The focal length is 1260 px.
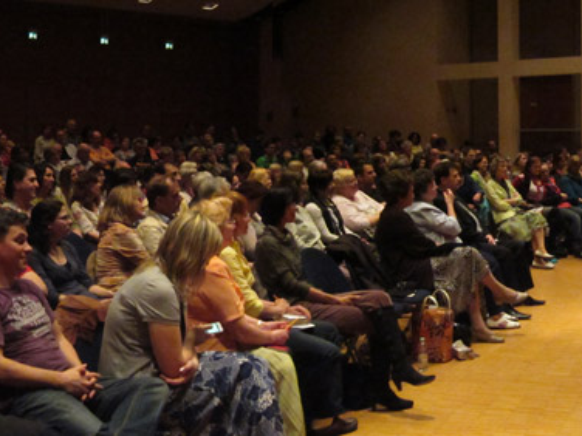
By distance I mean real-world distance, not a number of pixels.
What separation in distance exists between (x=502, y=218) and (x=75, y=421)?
7488 millimetres

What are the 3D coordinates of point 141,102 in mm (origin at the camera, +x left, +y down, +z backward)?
(2330, -1806, -19549)

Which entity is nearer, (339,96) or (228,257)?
(228,257)

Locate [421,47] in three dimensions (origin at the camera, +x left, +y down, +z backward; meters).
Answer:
(-2.02, -2.67, -20.02)

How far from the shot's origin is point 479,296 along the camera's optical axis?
7.42 m

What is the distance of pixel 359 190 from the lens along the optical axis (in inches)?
369

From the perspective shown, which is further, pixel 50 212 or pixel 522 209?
pixel 522 209

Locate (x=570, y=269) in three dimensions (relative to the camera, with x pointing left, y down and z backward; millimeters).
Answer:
(-2301, 431, -10796)

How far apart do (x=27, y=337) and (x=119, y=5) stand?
14.9 metres

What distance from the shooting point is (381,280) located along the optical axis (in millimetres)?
6713

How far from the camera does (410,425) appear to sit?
17.5 feet

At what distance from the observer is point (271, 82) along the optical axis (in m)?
21.7

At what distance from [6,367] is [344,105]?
17.7 metres

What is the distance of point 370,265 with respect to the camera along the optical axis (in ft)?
22.1

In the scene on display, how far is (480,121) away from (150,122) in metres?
5.43

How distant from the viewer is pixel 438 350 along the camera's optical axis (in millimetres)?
6677

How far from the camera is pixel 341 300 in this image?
573 centimetres

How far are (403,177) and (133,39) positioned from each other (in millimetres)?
13166

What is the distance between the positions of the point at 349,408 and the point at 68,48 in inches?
531

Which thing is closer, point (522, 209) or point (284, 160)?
point (522, 209)

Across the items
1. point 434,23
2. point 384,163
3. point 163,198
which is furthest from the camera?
point 434,23

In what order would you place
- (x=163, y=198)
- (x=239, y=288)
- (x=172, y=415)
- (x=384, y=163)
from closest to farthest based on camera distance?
(x=172, y=415) → (x=239, y=288) → (x=163, y=198) → (x=384, y=163)

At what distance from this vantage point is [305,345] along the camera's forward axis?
16.1 feet
